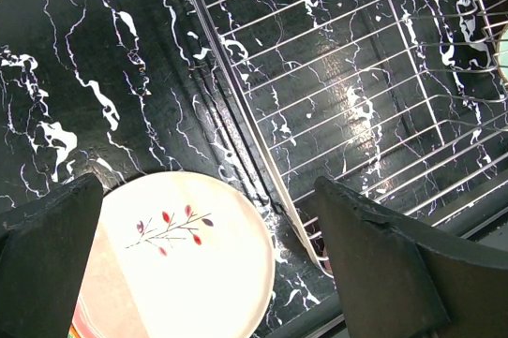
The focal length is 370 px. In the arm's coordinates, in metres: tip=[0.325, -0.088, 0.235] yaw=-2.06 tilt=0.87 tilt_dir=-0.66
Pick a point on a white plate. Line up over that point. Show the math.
White plate: pixel (178, 284)
Going straight down, the gripper lands at: (168, 151)
Gap right in the picture: about 0.011 m
Gap up in the picture: about -0.134 m
Picture right, in the arm's axes = (cos(yaw), sin(yaw)) = (cos(-2.06), sin(-2.06)) = (-0.470, -0.883)
Picture up, in the arm's axes = (-sin(yaw), cos(yaw)) = (0.883, -0.470)
Move = gap right * picture right + gap up * picture up = 0.011 * (-0.470, -0.883) + (-0.134) * (0.883, -0.470) = (-0.123, 0.053) m
Goal = tip + move = (0.325, -0.088) + (-0.123, 0.053) = (0.202, -0.035) m
Distance to move = sqrt((-0.123)^2 + 0.053^2) = 0.134 m
Lined up before the move (within 0.02 m)? 0.134 >= 0.02, so no
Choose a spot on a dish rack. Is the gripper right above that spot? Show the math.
Dish rack: pixel (353, 33)
Going straight down, the gripper lands at: (168, 151)
Gap right in the picture: about 0.202 m
Gap up in the picture: about 0.130 m
Picture right, in the arm's axes = (cos(yaw), sin(yaw)) = (cos(-2.06), sin(-2.06)) = (-0.470, -0.883)
Picture up, in the arm's axes = (-sin(yaw), cos(yaw)) = (0.883, -0.470)
Move = gap right * picture right + gap up * picture up = 0.202 * (-0.470, -0.883) + 0.130 * (0.883, -0.470) = (0.020, -0.239) m
Goal = tip + move = (0.325, -0.088) + (0.020, -0.239) = (0.345, -0.327) m
Distance to move = sqrt(0.020^2 + (-0.239)^2) = 0.240 m
Lined up (within 0.02 m)? 0.240 >= 0.02, so no
